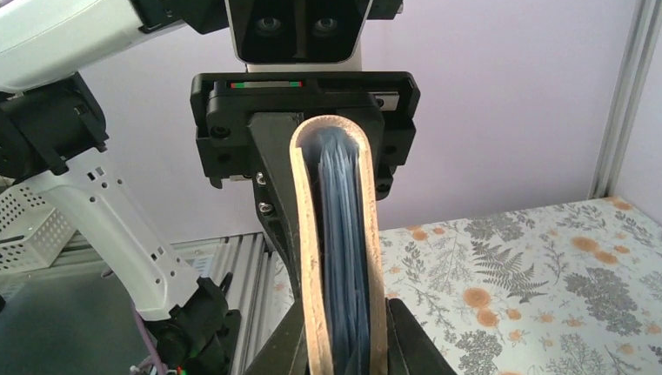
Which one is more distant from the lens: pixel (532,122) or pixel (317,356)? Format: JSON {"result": "pixel (532,122)"}
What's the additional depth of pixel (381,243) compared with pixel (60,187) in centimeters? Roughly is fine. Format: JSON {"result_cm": 36}
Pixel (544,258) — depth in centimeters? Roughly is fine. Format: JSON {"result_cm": 62}
